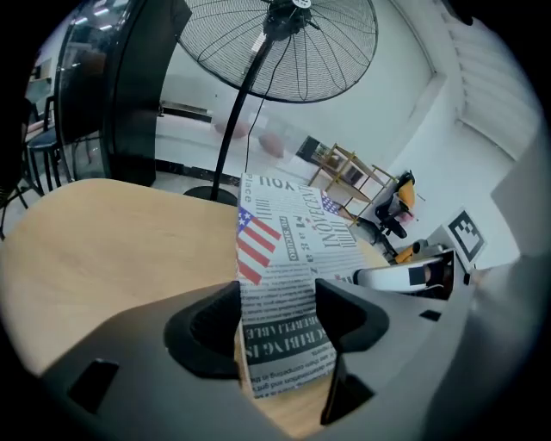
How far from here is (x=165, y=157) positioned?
0.699 metres

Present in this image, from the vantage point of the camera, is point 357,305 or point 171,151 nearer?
point 357,305

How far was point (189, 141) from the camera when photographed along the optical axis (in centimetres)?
68.7

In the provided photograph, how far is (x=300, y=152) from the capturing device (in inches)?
45.23

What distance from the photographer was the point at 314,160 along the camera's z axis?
1222 millimetres

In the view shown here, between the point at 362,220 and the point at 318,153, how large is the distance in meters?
1.381

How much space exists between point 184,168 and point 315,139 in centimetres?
112.7

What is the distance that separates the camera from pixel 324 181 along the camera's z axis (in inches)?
45.56

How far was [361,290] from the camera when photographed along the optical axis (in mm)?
60

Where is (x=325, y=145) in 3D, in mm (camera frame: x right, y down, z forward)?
(474, -711, 1099)

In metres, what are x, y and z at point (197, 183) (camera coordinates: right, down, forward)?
(-0.582, -0.269, 0.857)

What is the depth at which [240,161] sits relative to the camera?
855mm

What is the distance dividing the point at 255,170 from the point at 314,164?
26.26 inches

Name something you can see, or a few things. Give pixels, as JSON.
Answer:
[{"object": "big floor fan", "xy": [293, 35]}]

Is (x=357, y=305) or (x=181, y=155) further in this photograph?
(x=181, y=155)

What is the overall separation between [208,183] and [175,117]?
60.5 cm

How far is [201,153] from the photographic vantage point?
2.491 feet
